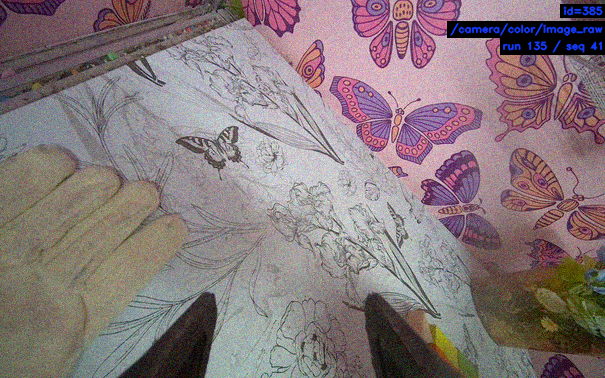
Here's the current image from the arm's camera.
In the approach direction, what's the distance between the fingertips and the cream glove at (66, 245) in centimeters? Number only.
5.8
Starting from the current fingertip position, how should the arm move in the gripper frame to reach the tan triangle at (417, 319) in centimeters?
20.2 to the right, 24.8 down, 15.1 forward
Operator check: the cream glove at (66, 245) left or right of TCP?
left
